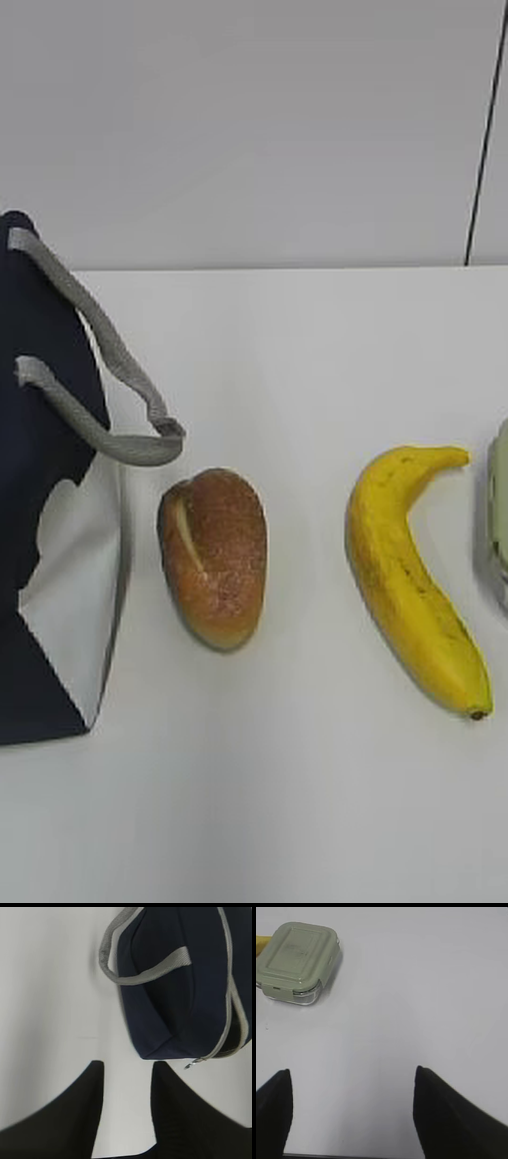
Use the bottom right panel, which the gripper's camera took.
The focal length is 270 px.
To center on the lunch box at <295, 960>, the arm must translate left.
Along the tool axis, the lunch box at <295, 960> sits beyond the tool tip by 31.4 cm.
